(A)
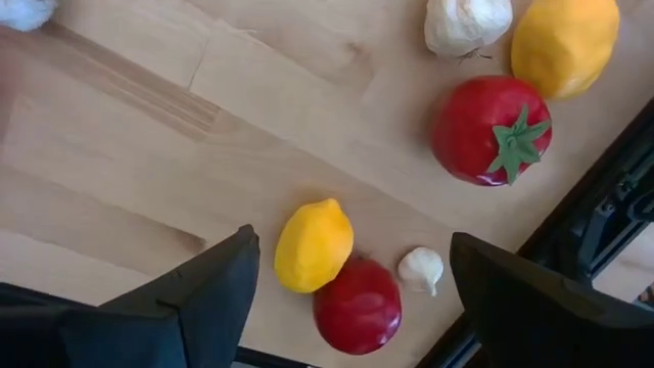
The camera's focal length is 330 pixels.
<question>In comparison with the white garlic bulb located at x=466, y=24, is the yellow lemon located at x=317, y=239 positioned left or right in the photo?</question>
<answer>Left.</answer>
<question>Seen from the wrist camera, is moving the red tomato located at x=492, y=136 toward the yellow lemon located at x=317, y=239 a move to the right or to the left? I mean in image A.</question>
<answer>Left.</answer>
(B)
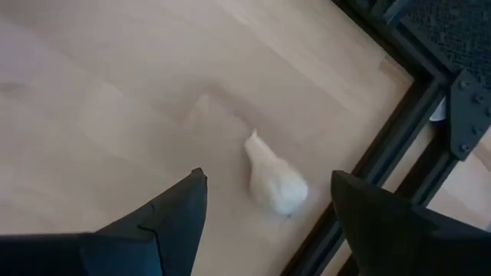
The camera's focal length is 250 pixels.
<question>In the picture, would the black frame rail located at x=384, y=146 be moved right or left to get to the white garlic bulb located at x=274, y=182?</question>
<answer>Left.</answer>
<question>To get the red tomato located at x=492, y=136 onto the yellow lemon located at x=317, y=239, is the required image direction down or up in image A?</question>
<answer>Down.</answer>
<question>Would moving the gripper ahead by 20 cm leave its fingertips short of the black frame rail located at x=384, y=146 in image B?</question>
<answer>No.</answer>
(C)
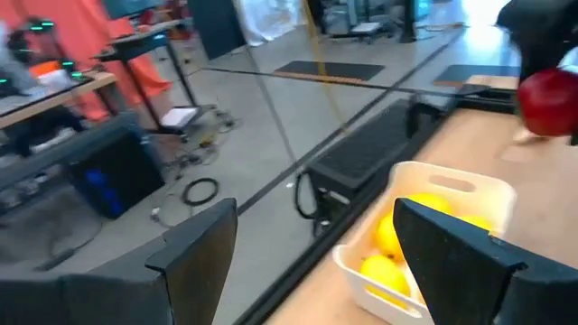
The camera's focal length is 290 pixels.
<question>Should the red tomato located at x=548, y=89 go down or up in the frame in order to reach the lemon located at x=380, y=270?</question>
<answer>Down.</answer>
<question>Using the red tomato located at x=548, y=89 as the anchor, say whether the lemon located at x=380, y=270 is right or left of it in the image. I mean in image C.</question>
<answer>Left.</answer>
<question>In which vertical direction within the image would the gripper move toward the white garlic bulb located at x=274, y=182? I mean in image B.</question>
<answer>Down.</answer>
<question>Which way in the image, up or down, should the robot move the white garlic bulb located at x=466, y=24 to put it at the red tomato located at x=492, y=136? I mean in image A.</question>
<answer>Down.</answer>
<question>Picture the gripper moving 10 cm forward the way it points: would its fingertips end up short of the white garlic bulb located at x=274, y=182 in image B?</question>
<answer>No.</answer>
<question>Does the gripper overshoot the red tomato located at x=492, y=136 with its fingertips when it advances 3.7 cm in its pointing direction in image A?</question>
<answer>No.</answer>
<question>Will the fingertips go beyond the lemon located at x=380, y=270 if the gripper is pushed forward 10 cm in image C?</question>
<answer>No.</answer>
